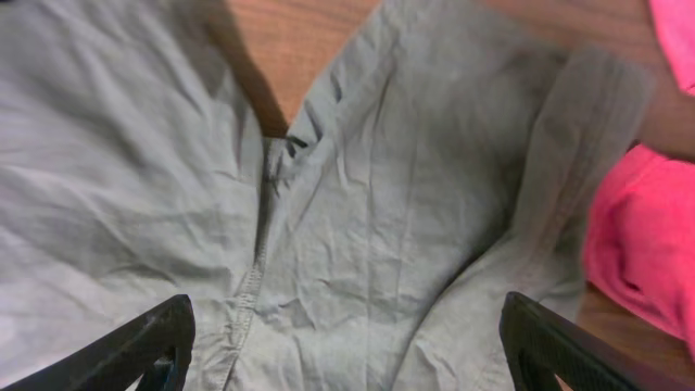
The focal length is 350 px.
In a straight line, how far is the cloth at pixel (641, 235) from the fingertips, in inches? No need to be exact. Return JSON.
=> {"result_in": 10}
